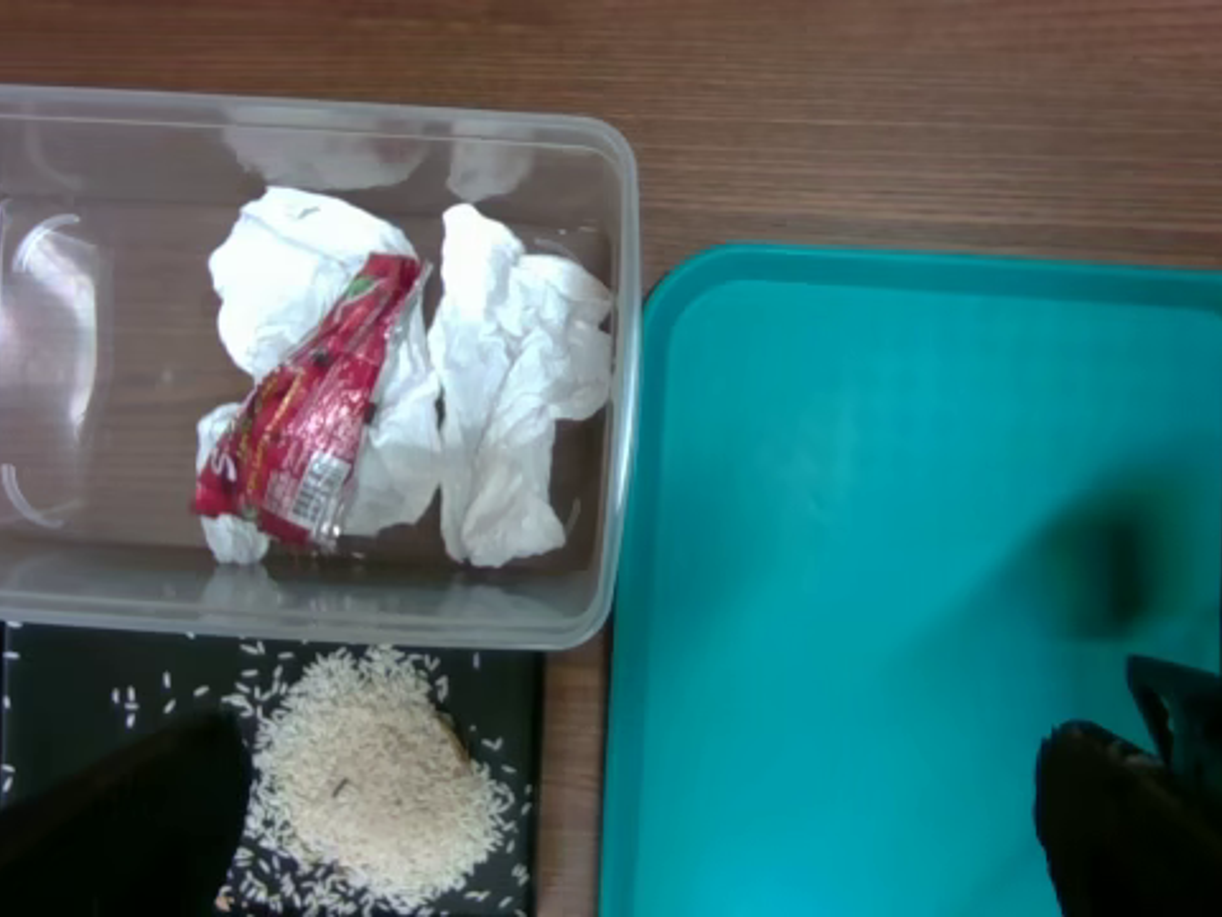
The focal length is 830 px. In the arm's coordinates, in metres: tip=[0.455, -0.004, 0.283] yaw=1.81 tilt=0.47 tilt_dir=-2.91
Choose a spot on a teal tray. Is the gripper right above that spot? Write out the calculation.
Teal tray: at (930, 505)
Where the gripper would land: (639, 547)
Gap right in the image ~ 0.133 m
Gap up in the image ~ 0.021 m
Image right, in the arm's axes = (cos(yaw), sin(yaw)) = (cos(1.81), sin(1.81)) = (-0.237, 0.972)
Image up, in the arm's axes = (-sin(yaw), cos(yaw)) = (-0.972, -0.237)
Move = gap right * image right + gap up * image up = 0.133 * (-0.237, 0.972) + 0.021 * (-0.972, -0.237) = (-0.052, 0.124) m
Target = tip + move = (0.455, -0.004) + (-0.052, 0.124) = (0.403, 0.120) m
Distance to move = sqrt((-0.052)**2 + 0.124**2) = 0.134 m
Lined up (within 0.02 m)? 0.134 >= 0.02, so no
